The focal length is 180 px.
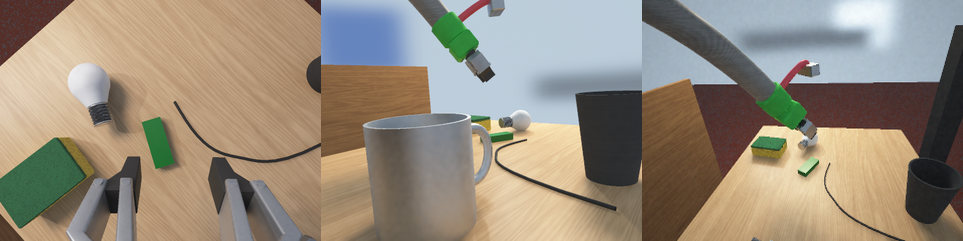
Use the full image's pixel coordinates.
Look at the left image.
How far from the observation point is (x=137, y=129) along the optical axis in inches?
10.11

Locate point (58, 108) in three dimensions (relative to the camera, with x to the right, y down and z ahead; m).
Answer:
(-0.147, -0.016, 0.258)

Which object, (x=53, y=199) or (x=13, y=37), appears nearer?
(x=53, y=199)

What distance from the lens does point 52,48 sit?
0.27m

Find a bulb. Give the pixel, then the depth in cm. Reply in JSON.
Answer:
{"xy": [91, 91], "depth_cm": 21.5}

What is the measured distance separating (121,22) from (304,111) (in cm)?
30.3

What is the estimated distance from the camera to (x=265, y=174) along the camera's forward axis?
25.4cm

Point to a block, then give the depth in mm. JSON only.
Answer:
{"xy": [158, 142], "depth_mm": 242}

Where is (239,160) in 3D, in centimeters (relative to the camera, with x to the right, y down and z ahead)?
(11.3, 5.7, 25.5)

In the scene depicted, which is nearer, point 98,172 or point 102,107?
point 102,107

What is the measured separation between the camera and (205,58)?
0.27 metres

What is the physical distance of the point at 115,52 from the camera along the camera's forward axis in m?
0.27

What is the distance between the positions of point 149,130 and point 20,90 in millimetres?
199

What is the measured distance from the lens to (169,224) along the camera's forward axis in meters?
0.25

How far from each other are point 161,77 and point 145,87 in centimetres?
2.8

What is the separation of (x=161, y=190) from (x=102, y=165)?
90 mm

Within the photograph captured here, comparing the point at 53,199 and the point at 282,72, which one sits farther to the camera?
the point at 282,72

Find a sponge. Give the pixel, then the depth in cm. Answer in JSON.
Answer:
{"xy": [43, 179], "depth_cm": 21.5}

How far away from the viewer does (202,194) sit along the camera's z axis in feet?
0.82

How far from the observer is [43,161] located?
0.712ft
